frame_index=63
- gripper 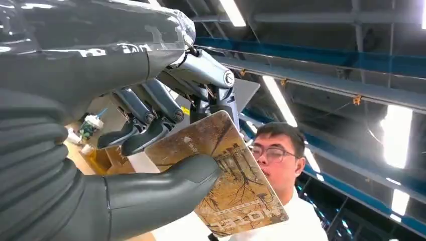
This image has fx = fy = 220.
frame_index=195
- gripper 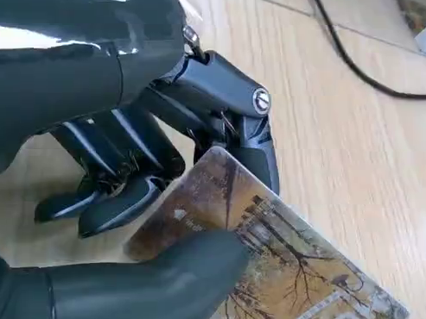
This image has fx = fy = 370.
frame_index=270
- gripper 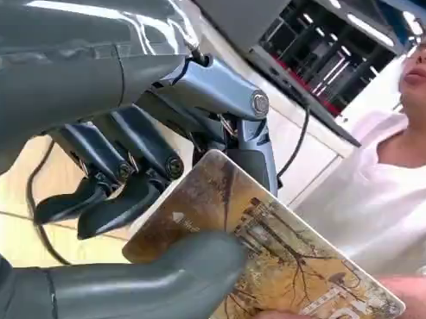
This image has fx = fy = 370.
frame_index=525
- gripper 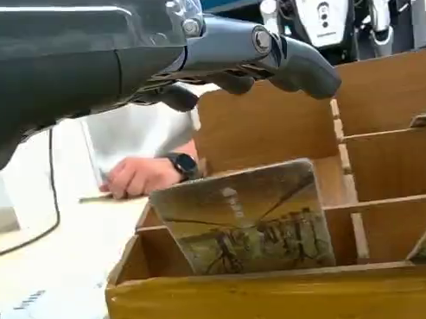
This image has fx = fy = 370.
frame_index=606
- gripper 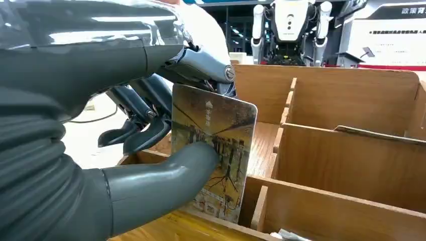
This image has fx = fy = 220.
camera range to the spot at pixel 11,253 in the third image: 1 ft
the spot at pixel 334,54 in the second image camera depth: 1 ft
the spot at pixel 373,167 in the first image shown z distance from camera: 11 ft
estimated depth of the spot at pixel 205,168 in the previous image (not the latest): 1 ft
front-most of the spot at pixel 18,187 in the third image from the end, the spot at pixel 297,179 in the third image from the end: the spot at pixel 18,187 in the third image from the end
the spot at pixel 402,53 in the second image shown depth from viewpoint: 1 ft
